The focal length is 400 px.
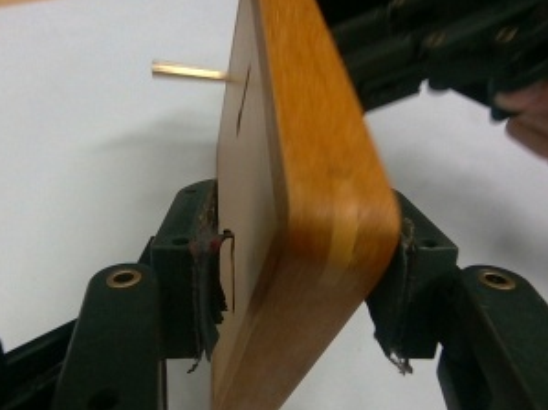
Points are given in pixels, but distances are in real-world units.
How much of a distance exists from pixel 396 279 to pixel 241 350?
1.38 inches

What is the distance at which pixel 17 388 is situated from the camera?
59mm

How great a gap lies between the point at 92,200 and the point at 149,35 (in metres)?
0.200

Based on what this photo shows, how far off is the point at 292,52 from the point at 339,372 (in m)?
0.137

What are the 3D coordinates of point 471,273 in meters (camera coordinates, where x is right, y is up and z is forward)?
(0.036, -0.013, 0.075)

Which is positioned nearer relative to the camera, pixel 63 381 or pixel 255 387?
pixel 63 381

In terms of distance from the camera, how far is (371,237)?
0.063 metres

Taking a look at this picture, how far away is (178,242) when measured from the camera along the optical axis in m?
0.078

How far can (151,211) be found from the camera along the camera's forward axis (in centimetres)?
20.9

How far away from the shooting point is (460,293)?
0.072m

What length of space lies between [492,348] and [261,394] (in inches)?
2.61

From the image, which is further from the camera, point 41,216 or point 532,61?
point 41,216

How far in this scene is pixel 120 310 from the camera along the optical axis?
0.062m

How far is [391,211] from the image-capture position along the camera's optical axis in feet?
0.211

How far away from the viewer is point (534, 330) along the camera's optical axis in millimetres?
62

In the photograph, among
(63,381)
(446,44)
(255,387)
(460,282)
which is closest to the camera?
(63,381)

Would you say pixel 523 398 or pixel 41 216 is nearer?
pixel 523 398

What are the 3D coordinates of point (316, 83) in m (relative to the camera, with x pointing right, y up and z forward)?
(0.009, 0.026, 0.085)

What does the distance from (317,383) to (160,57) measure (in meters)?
0.271

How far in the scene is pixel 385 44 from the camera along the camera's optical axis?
0.492 ft

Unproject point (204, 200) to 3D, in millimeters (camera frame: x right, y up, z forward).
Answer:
(-17, 1, 96)

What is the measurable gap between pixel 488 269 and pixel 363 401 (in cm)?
11.4

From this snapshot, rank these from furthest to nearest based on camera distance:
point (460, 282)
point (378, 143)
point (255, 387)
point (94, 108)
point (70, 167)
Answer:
point (378, 143), point (94, 108), point (70, 167), point (255, 387), point (460, 282)
